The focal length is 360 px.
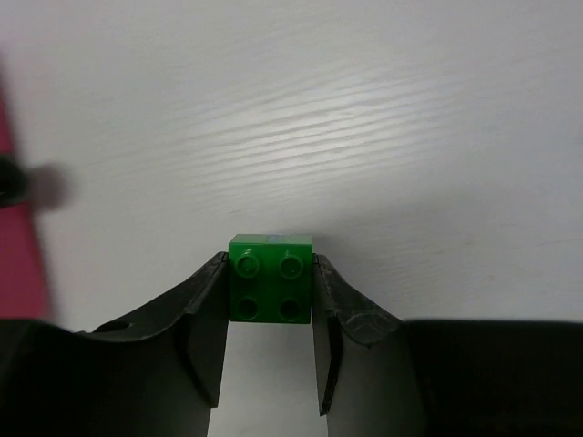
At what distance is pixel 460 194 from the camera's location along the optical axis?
18.1cm

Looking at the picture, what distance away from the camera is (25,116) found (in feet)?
0.685

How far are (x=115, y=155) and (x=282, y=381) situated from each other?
0.531 ft

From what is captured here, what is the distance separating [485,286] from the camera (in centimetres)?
18.5

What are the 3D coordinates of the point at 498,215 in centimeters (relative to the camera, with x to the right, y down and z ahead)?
(10.9, -0.3, 18.0)

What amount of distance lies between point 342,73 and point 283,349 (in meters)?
0.153

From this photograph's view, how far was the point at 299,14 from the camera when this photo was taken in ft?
0.597

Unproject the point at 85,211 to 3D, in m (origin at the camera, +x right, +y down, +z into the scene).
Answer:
(-0.118, -0.006, 0.211)

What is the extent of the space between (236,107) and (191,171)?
0.043m

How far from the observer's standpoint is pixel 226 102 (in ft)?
0.630

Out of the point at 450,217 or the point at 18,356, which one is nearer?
the point at 18,356

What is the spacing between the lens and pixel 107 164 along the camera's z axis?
20.5 centimetres

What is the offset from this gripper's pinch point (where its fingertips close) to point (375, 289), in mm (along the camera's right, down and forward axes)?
(54, 20, 43)

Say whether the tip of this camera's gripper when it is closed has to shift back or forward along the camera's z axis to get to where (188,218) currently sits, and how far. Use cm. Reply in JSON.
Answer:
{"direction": "forward", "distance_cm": 5.3}

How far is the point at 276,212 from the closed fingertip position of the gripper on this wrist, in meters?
0.051

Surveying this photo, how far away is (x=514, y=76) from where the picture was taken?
0.172 metres

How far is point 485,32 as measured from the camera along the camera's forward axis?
17.1cm

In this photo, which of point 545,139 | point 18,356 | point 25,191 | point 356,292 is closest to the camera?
point 18,356

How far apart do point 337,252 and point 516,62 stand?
0.418 ft

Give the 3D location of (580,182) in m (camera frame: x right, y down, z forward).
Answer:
(0.145, -0.019, 0.173)

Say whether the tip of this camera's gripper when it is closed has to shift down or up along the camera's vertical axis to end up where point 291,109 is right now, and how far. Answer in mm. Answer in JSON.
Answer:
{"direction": "up", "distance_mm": 76}

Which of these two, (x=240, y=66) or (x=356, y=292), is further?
(x=240, y=66)

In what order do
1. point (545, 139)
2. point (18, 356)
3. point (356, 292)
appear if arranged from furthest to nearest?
point (545, 139) > point (356, 292) > point (18, 356)

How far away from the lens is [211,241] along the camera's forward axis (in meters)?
0.202

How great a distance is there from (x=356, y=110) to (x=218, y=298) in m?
0.122

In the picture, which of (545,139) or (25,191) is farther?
(25,191)

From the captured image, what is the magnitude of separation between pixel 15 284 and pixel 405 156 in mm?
234
